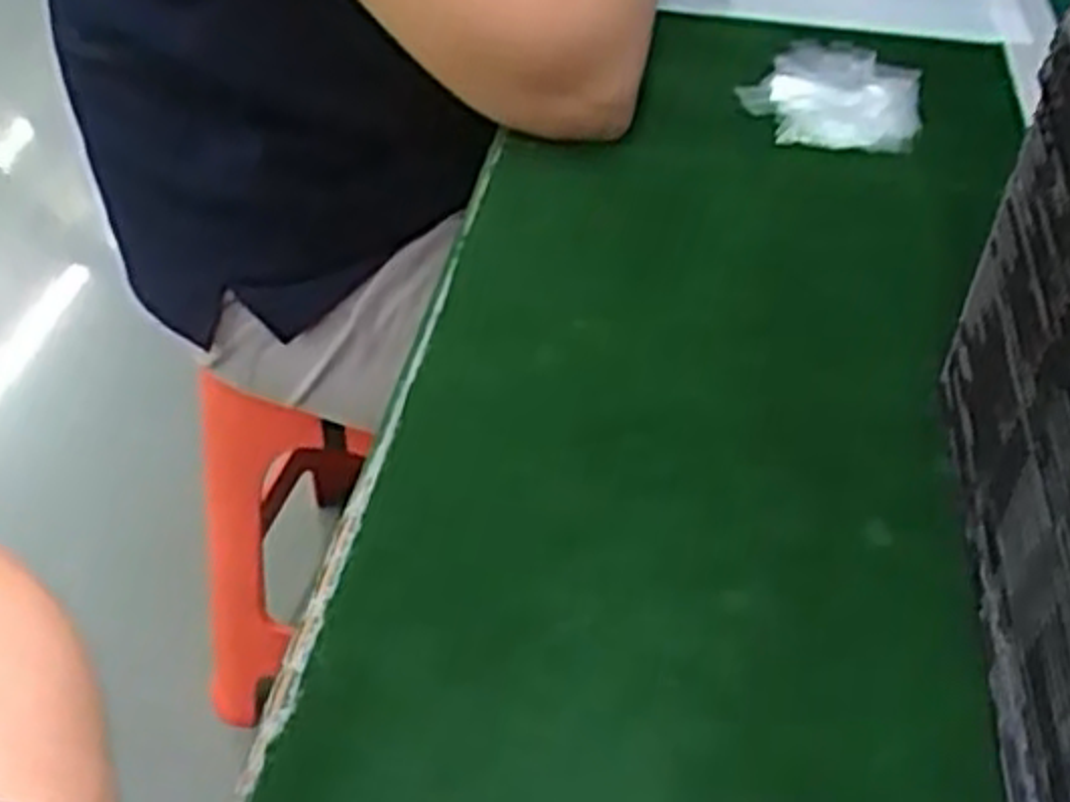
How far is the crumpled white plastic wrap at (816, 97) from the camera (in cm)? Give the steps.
Endpoints: (734, 90), (919, 103)
True span ≈ 11.5 cm
Span in pixels = √((919 - 734)² + (103 - 90)²) = 185 px
Focal length ≈ 1210 px
Depth = focal length × true span / span in pixels = 1210 × 11.5 / 185 = 75.2 cm
